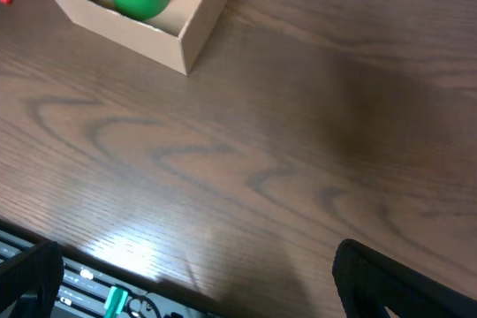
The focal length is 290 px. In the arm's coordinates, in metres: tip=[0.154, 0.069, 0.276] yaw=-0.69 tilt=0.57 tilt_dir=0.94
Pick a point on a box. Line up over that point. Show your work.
Box: pixel (168, 38)
Spot straight below the gripper: (204, 215)
Offset right in the image: about -0.040 m
Offset up in the image: about 0.195 m
Image right, in the arm's axes = (cos(yaw), sin(yaw)) = (cos(-0.69), sin(-0.69)) = (0.771, -0.637)
Image up, in the arm's axes = (-sin(yaw), cos(yaw)) = (0.637, 0.771)
Move = offset right * image right + offset up * image up = -0.040 * (0.771, -0.637) + 0.195 * (0.637, 0.771) = (0.093, 0.176) m
Target = tip + move = (0.154, 0.069) + (0.093, 0.176) = (0.247, 0.245) m
Length of the move = sqrt(0.093^2 + 0.176^2) = 0.199 m
Lined up before moving (within 0.02 m)? 0.199 >= 0.02, so no
